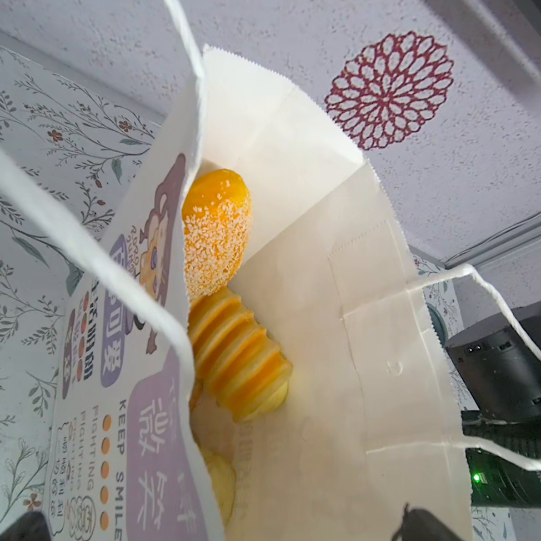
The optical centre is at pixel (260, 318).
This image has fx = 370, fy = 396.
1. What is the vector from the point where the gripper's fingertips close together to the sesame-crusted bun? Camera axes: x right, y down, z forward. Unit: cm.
(-0.7, -9.5, 12.2)
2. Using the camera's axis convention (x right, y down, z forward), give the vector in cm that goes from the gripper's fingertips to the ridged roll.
(0.4, -2.4, 17.0)
